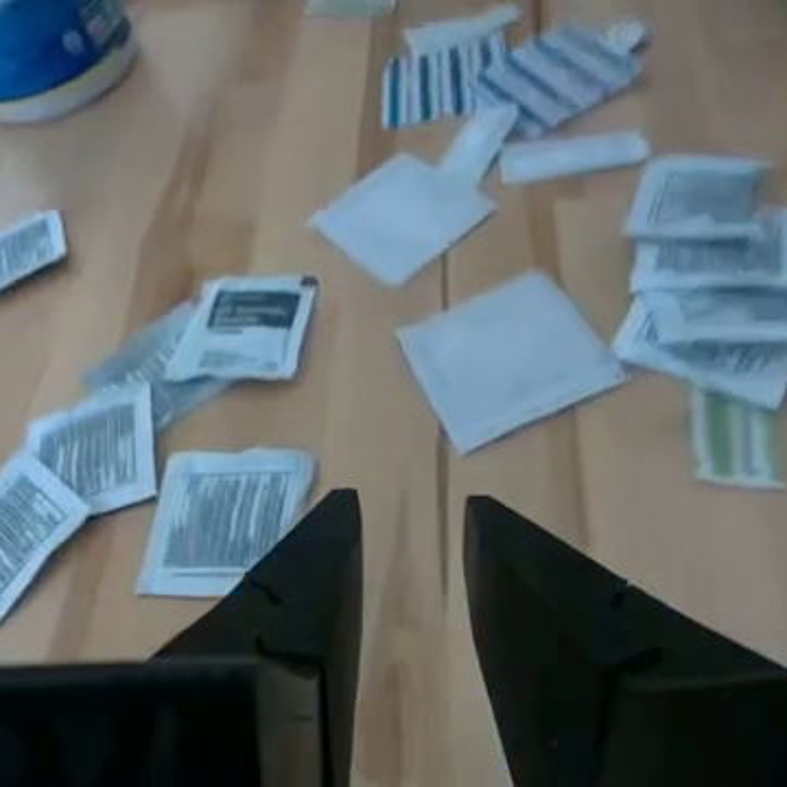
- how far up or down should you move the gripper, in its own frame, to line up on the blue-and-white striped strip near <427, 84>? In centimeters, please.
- Up 8.4 cm.
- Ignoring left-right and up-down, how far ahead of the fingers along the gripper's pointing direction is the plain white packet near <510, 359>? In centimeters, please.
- About 14.8 cm.
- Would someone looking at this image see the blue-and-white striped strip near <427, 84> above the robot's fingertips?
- Yep.
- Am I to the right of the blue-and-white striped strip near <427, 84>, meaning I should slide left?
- Nope.
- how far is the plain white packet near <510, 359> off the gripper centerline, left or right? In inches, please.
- Right 1.8 in.
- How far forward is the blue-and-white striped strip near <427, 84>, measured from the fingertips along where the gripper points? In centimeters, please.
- About 29.5 cm.
